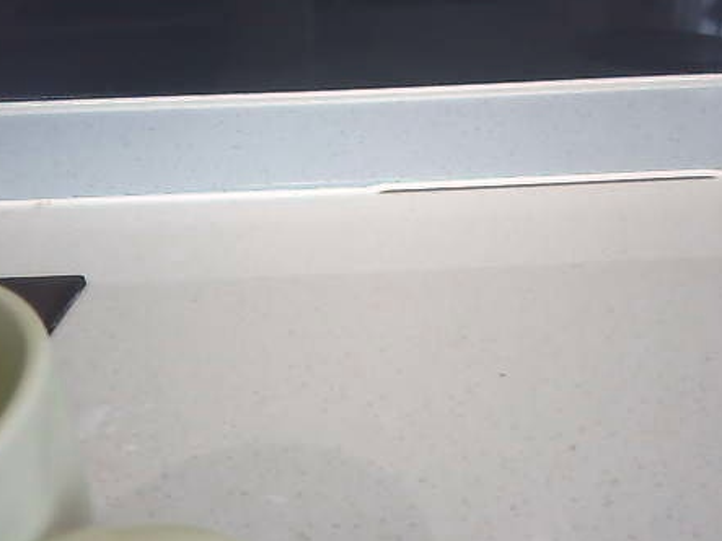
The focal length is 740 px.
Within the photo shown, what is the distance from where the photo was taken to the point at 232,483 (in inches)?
8.36

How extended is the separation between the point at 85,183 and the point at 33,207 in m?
0.032

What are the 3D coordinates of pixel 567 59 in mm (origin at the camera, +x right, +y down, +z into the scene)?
(118, -120, 427)

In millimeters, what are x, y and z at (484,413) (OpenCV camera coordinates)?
(40, 46, 237)

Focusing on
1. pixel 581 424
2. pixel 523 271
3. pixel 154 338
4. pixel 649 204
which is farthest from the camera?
pixel 649 204

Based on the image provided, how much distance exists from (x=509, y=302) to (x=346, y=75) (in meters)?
0.188

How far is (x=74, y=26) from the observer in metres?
0.417

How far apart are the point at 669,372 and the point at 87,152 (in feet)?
1.075

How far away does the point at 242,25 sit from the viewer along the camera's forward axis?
16.43 inches

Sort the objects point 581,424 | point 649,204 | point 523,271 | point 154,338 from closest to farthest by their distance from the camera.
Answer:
point 581,424 → point 154,338 → point 523,271 → point 649,204

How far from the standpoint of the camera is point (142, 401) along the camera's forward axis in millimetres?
251

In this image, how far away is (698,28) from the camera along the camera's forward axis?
1.380 feet

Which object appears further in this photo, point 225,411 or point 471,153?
point 471,153

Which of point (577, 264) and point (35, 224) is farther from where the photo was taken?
point (35, 224)

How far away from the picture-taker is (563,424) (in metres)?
0.231

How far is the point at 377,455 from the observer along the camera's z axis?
0.725ft

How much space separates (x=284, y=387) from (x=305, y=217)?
0.163m

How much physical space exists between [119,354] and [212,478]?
0.281 feet

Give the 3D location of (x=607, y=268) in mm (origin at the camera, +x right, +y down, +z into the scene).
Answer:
(111, -1, 332)

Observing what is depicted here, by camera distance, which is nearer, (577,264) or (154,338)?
(154,338)

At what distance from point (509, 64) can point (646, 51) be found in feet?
0.256

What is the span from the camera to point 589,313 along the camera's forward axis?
295 millimetres

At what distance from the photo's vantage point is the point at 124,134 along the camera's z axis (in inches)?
16.56
